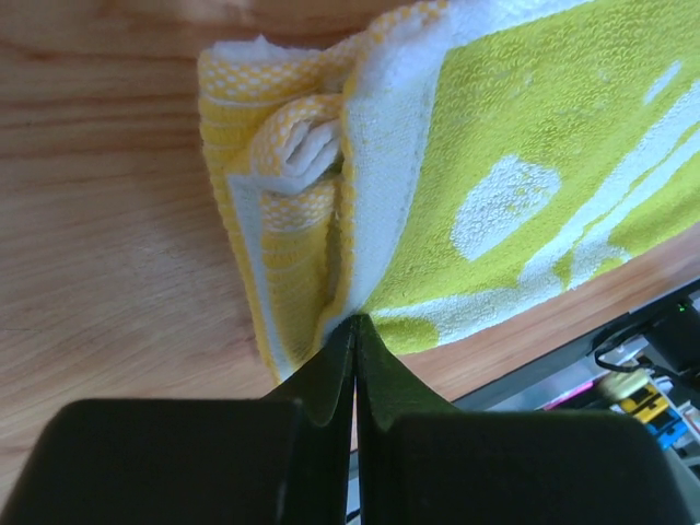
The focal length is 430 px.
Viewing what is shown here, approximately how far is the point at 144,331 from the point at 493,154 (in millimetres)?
101

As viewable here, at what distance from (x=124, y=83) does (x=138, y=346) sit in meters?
0.074

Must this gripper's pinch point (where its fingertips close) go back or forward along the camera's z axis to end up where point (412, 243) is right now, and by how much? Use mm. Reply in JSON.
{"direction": "back", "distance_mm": 25}

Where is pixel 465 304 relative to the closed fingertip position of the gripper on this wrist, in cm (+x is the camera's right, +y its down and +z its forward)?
(4.5, -0.4, 2.6)

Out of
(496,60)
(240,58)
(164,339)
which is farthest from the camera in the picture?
(164,339)

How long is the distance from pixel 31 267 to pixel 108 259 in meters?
0.013

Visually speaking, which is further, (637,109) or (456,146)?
(637,109)

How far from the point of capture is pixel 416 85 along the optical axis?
0.078 meters

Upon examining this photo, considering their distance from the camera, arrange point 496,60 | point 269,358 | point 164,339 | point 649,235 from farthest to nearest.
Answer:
point 649,235 > point 269,358 > point 164,339 > point 496,60

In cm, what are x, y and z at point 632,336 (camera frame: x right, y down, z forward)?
(32.6, 8.4, 50.0)

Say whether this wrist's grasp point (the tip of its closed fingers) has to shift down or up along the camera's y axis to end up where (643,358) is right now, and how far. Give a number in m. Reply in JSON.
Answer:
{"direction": "down", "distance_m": 0.090}

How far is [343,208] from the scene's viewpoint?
3.76 inches

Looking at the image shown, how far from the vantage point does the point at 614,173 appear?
0.151m

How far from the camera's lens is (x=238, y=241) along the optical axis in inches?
3.66

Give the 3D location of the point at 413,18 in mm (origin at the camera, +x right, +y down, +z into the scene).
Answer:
(9, -40, 69)

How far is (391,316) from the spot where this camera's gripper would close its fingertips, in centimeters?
1.5

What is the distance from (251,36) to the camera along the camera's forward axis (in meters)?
0.064

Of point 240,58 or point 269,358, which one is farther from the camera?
point 269,358

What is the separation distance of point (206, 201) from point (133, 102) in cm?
2.4

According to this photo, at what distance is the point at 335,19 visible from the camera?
6.7cm

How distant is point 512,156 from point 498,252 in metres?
0.048

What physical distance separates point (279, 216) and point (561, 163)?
0.299 feet

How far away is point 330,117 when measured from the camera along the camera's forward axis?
7.7 cm

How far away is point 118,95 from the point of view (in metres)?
0.062

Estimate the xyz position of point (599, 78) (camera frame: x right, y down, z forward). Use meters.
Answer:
(0.061, -0.047, 0.106)

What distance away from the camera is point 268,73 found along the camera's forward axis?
0.067m

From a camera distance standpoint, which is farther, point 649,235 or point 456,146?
point 649,235
